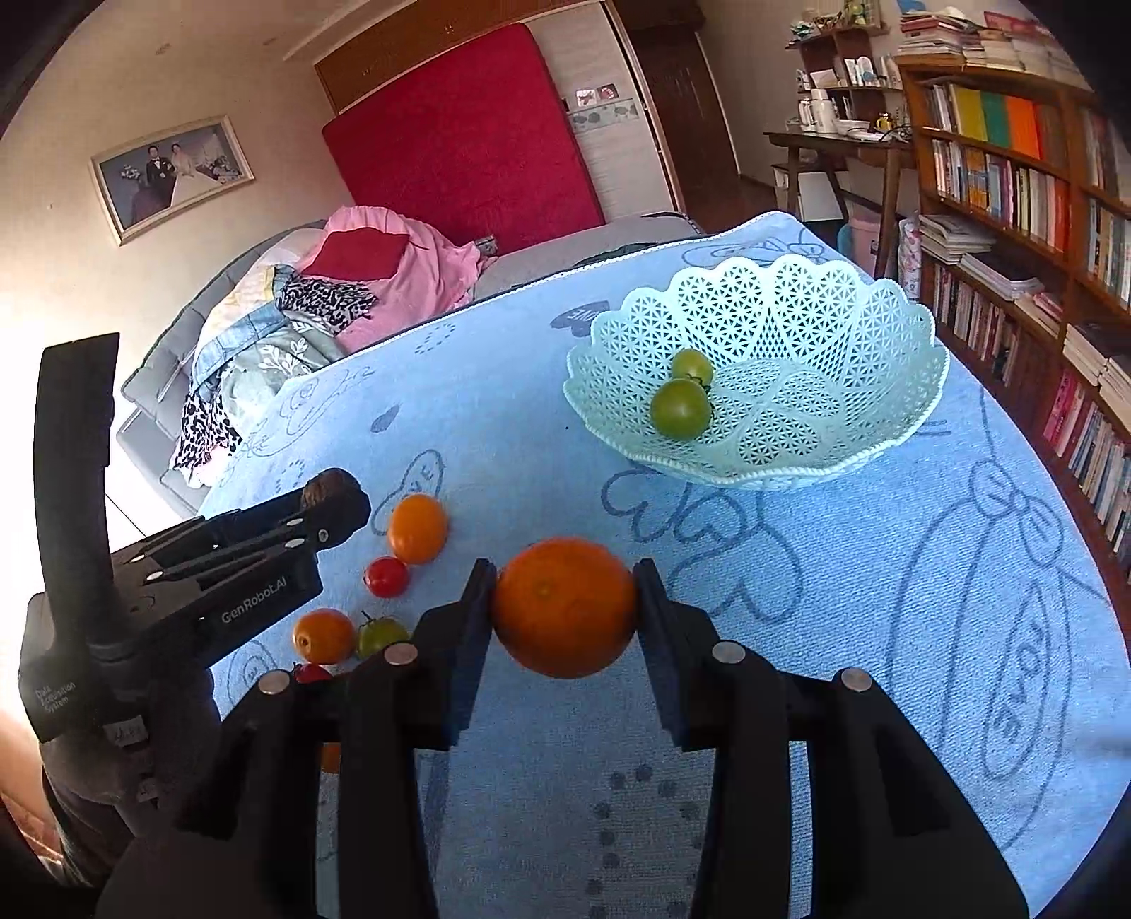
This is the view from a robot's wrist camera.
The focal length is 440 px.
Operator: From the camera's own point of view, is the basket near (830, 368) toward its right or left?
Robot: right
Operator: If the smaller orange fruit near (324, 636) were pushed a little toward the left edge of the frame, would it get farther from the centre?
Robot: yes
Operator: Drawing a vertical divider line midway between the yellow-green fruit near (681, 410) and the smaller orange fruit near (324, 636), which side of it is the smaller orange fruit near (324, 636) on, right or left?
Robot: left
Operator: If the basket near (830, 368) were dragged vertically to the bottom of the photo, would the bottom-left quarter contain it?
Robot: no
